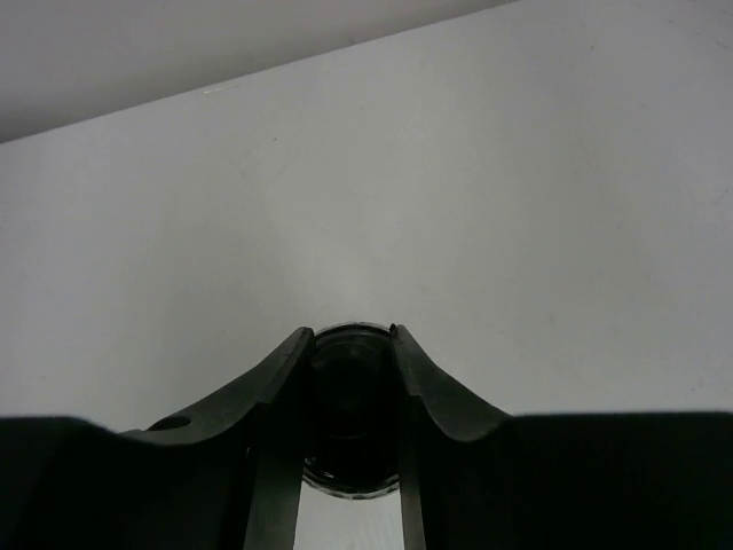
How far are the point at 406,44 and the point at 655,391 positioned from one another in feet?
0.97

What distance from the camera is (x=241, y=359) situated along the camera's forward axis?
0.881ft

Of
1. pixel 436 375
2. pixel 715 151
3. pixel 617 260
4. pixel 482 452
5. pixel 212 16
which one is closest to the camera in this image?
pixel 482 452

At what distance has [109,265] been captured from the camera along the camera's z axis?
11.77 inches

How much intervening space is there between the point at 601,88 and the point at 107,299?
366 millimetres

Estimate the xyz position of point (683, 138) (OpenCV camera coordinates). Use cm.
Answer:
(20.9, -9.3, 29.7)

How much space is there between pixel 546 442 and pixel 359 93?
33.7 cm

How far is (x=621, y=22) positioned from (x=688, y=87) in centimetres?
7.4

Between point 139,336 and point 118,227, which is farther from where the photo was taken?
point 118,227

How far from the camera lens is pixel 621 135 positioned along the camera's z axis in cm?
30.2

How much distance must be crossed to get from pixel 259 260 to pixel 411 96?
16.2 cm

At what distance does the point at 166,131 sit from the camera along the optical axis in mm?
337

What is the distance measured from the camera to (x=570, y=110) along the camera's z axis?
0.31 m

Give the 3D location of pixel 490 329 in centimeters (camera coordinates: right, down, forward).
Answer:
(7.1, 3.0, 26.2)

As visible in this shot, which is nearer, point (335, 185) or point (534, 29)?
point (335, 185)

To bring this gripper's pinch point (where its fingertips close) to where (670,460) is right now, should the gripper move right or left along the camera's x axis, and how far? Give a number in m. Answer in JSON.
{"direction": "right", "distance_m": 0.026}

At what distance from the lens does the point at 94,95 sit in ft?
1.18

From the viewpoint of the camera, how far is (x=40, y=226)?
0.32 m

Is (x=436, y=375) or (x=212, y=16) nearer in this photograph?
(x=436, y=375)

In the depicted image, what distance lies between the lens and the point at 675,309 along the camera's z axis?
0.842ft

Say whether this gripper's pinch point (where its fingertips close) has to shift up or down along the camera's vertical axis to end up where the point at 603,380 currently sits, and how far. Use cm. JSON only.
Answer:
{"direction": "down", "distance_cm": 3.7}

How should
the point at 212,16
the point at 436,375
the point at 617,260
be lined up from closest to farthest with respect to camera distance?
the point at 436,375 → the point at 617,260 → the point at 212,16

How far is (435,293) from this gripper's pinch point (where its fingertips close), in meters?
0.13

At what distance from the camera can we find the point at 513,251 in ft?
0.91

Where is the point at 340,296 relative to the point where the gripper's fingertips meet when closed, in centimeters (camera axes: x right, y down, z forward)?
(-1.2, -0.8, 12.8)

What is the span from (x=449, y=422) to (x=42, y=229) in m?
0.35

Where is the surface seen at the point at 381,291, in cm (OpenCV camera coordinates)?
(0.8, 0.8, 27.6)
